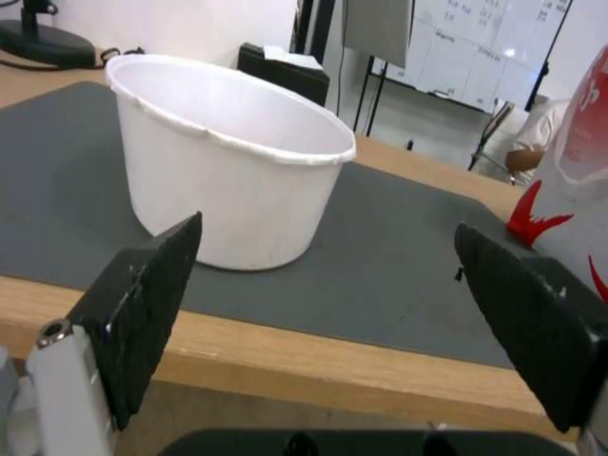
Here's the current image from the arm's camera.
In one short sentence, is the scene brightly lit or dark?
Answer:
The scene is brightly lit.
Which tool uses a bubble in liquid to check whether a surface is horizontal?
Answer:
A spirit level
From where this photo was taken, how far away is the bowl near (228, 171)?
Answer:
about 21.3 centimetres
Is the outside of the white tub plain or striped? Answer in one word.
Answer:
Plain
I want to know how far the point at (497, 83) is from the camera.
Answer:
about 270.5 centimetres
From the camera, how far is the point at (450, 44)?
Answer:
about 255.9 centimetres
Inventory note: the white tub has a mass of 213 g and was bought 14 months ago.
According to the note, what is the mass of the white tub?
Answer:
213 g
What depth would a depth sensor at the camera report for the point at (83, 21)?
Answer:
about 67.2 centimetres
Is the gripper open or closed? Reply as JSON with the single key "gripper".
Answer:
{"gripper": "open"}
